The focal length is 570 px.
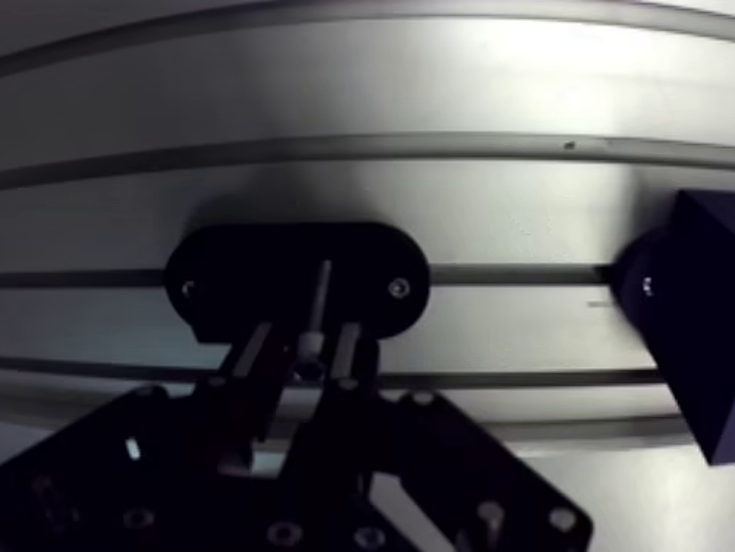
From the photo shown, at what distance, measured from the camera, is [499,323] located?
0.22 metres

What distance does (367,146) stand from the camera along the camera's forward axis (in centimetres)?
19.8

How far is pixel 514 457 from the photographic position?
4.20 inches

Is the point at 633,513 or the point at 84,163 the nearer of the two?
the point at 84,163

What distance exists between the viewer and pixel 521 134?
0.18 metres

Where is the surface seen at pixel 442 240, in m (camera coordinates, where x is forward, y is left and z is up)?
(0.205, -0.027, 0.013)

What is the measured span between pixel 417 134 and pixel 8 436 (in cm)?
28.0

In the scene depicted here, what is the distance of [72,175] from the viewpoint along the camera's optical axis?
0.698ft

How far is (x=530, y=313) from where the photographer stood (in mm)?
215

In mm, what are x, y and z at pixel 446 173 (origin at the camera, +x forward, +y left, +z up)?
(194, -28, 36)

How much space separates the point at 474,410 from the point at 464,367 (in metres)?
0.03

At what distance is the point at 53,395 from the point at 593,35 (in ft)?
0.99

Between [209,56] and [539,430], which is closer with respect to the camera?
[209,56]

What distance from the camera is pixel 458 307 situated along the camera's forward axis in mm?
217

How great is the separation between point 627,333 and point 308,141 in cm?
14.8

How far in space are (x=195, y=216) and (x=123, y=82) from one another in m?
0.06

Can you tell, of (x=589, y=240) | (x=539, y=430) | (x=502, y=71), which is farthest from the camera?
(x=539, y=430)

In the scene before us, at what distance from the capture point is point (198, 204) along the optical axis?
8.23 inches

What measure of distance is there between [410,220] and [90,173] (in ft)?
0.44

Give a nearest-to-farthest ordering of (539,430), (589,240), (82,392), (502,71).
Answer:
(502,71) < (589,240) < (539,430) < (82,392)

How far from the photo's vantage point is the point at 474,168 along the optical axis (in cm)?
19.2

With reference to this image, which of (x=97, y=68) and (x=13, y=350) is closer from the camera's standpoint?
(x=97, y=68)

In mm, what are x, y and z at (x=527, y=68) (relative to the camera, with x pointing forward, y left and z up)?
(174, -52, 70)
